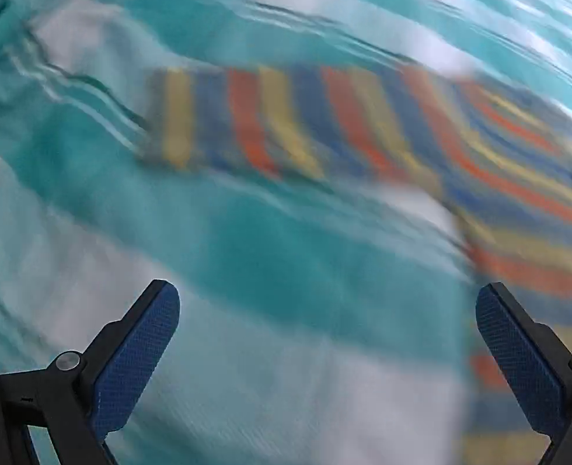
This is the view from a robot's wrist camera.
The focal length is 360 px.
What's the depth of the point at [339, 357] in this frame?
The distance between the camera and the point at [339, 357] comes out to 0.192 meters.
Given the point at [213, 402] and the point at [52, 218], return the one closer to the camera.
For the point at [213, 402] versus the point at [52, 218], closer to the camera is the point at [213, 402].
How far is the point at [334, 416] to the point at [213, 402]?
Measured in 3D, the distance from the point at [334, 416] to the point at [213, 402] is 0.064 meters.
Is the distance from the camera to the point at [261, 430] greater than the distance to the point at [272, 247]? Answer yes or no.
No
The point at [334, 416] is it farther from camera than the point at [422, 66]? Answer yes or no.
No
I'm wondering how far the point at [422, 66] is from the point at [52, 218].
distance from the point at [52, 218] to the point at [422, 66] is roughly 0.344 meters
